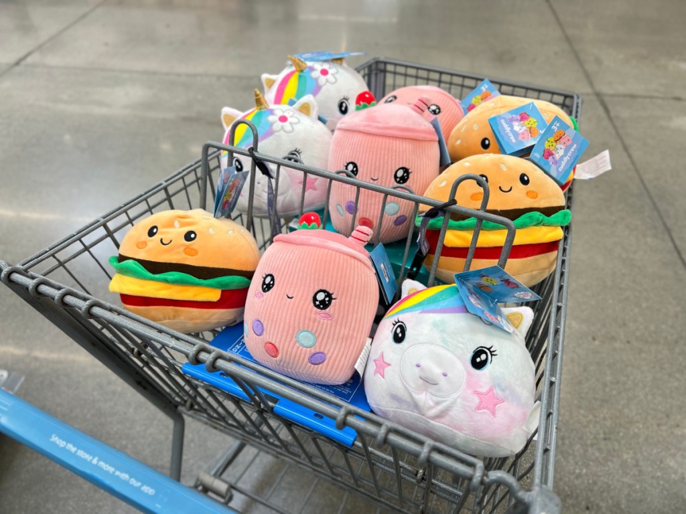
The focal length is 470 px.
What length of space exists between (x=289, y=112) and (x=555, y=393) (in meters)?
0.73

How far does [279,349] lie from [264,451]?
1.10 ft

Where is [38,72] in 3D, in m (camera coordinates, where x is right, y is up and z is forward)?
(-1.88, 1.14, 2.90)

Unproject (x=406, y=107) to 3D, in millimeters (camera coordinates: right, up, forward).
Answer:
(120, 284, 892)

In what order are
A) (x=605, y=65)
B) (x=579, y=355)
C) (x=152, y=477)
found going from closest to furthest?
(x=152, y=477)
(x=579, y=355)
(x=605, y=65)

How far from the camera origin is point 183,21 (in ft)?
12.1

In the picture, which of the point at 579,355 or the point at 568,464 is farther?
the point at 579,355

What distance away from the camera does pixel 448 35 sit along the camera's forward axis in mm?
3477

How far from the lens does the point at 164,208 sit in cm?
182

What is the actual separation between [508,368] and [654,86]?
3.08 metres

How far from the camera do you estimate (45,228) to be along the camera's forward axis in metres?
1.87

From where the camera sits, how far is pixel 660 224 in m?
1.96

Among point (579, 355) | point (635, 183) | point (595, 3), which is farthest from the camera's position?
point (595, 3)

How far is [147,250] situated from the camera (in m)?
0.73

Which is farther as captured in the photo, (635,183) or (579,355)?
(635,183)

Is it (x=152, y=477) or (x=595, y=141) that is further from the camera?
(x=595, y=141)

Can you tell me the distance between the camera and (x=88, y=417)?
133cm

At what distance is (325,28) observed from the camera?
354cm

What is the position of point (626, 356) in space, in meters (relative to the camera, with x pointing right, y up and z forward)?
(0.90, -0.31, 1.48)

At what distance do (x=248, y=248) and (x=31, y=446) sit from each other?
40cm

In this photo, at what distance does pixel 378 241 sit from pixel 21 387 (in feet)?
3.99

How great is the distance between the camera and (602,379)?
1.42 metres

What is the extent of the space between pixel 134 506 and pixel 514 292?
52cm
